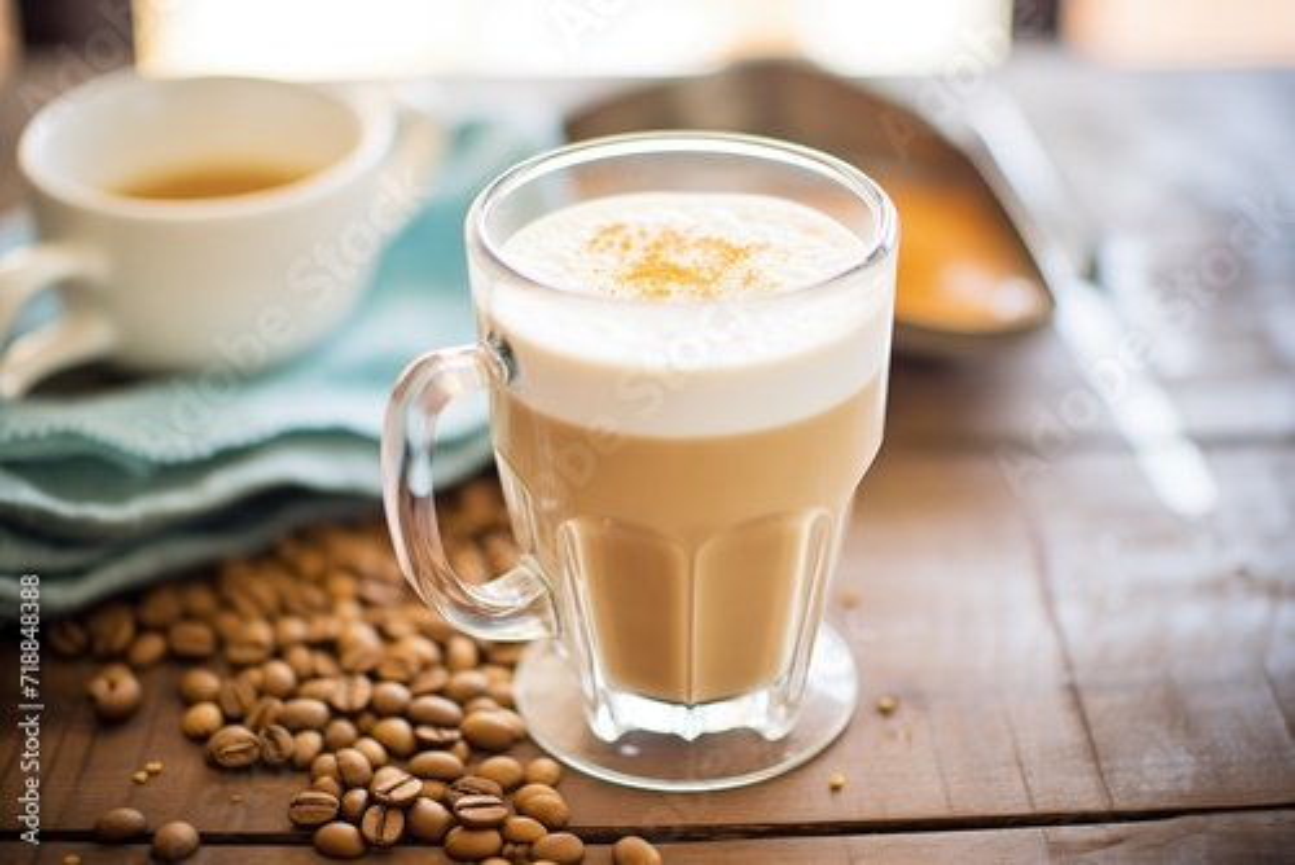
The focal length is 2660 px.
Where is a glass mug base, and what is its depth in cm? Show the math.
Pixel: (674, 752)
Edge pixels: (529, 729), (848, 723)
Size in pixels = √((848 − 529)² + (729 − 723)²) = 319 px
True size ≈ 6.8 cm
Depth = focal length × true size / size in pixels = 2660 × 6.8 / 319 = 56.7 cm
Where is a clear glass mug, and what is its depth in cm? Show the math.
Pixel: (664, 464)
Edge pixels: (653, 786), (674, 133)
Size in pixels = √((674 − 653)² + (786 − 133)²) = 653 px
True size ≈ 13.5 cm
Depth = focal length × true size / size in pixels = 2660 × 13.5 / 653 = 55.0 cm
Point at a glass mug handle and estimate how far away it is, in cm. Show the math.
Pixel: (418, 501)
Edge pixels: (415, 361), (485, 638)
Size in pixels = √((485 − 415)² + (638 − 361)²) = 286 px
True size ≈ 6.0 cm
Depth = focal length × true size / size in pixels = 2660 × 6.0 / 286 = 55.8 cm
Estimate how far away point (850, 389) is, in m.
0.539
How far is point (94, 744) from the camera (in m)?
0.566
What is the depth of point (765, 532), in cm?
54.9
